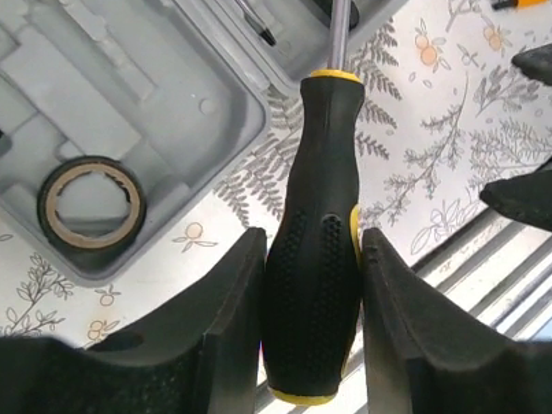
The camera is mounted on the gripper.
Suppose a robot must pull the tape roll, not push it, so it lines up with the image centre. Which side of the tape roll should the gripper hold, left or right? Right
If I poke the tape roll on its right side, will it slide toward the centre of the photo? No
